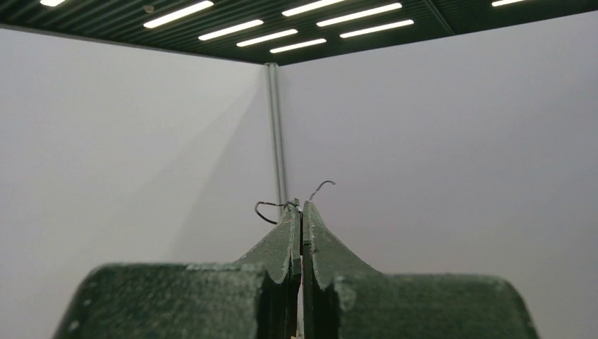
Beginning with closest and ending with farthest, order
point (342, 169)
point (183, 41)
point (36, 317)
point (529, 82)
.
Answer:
point (36, 317) < point (529, 82) < point (342, 169) < point (183, 41)

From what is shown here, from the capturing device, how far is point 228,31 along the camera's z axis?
3.700 meters

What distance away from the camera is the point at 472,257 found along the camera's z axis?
2.569 ft

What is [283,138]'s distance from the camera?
1.003 m

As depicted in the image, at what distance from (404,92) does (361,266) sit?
79.1cm

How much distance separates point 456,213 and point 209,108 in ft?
2.281

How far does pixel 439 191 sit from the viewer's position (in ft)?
2.599

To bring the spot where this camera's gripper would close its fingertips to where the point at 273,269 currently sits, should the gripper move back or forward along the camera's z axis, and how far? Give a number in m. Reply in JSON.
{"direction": "back", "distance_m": 0.077}

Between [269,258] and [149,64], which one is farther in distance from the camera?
[149,64]

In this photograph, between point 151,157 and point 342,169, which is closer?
point 151,157

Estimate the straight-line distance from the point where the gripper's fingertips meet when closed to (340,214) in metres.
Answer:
0.820

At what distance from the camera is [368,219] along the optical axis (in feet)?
2.984

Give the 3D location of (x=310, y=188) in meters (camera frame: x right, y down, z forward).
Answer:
(0.020, 0.051, 0.989)

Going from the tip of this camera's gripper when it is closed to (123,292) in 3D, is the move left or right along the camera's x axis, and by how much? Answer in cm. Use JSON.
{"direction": "left", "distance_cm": 1.8}

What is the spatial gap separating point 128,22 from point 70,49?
3.450m

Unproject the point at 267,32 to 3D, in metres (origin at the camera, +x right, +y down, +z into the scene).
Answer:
(-0.466, -1.771, 3.840)

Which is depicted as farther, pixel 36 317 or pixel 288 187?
pixel 288 187

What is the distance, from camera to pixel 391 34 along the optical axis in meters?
4.063

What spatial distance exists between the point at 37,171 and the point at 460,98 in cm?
88.4

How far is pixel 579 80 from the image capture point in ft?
2.035

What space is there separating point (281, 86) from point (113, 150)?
1.737 ft

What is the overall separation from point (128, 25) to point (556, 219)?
13.471 ft

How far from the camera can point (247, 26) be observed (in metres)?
3.625

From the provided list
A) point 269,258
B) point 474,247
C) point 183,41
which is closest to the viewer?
point 269,258

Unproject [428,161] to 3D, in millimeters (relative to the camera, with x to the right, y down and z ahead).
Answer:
(323, -29, 794)

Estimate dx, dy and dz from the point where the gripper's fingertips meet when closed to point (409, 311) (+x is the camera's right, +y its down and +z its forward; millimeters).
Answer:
(12, -3, -118)

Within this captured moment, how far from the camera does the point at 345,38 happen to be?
4116mm
